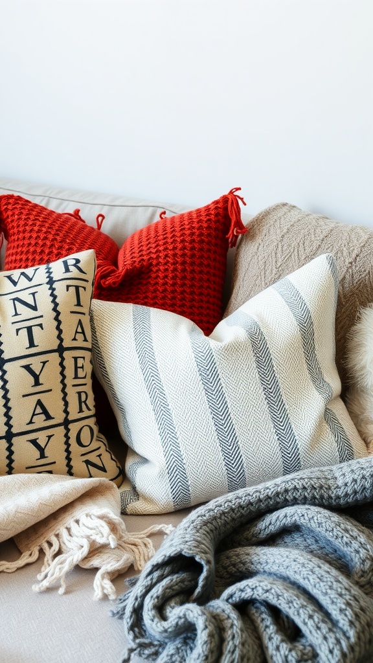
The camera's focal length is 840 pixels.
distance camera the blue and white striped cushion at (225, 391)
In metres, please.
1.6 m
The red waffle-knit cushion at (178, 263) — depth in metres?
1.8 m
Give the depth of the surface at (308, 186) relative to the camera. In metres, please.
2.0 m
